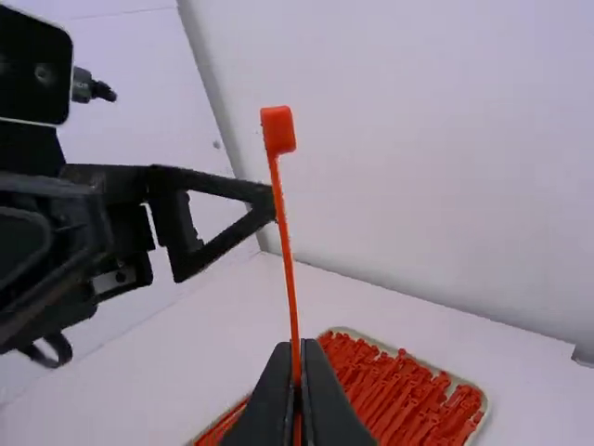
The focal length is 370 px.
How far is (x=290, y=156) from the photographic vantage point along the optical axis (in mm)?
766

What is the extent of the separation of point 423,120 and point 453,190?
109 millimetres

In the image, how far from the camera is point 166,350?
26.73 inches

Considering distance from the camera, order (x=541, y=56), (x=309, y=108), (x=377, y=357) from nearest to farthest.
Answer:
(x=541, y=56), (x=377, y=357), (x=309, y=108)

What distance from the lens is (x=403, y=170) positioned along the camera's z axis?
0.575 m

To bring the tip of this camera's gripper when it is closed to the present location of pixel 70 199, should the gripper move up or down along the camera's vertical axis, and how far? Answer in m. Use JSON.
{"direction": "up", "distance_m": 0.041}

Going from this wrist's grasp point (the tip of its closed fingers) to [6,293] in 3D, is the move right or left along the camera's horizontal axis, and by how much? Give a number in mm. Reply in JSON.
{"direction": "left", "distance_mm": 75}

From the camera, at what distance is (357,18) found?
0.525 meters

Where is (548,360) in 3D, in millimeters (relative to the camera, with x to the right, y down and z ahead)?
(310, 166, 447)

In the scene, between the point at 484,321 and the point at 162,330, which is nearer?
the point at 484,321

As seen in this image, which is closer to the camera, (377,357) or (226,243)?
(226,243)

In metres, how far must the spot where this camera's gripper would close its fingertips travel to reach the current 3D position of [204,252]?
0.112

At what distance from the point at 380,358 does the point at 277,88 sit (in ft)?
1.703

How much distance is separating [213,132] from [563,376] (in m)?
0.792

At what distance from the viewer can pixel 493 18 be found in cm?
40.4

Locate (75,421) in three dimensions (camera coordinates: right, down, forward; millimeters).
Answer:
(-350, 305, 567)

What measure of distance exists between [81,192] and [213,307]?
0.732 meters

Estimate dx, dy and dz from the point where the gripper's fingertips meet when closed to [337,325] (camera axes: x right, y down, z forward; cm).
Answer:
(6.5, 13.1, 52.0)

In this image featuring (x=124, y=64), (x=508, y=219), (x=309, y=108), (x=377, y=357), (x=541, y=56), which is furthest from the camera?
(x=124, y=64)

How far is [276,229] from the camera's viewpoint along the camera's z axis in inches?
36.54

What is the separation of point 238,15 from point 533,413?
785 millimetres

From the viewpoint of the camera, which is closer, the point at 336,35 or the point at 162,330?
the point at 336,35

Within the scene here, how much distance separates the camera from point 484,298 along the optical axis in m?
0.556

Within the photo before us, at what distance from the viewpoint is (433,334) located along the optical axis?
0.538 metres

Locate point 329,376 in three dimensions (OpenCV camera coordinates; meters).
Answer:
(0.006, 0.029, 0.072)

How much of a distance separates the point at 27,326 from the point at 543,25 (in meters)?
0.494

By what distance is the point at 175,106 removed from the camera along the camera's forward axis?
80.7 cm
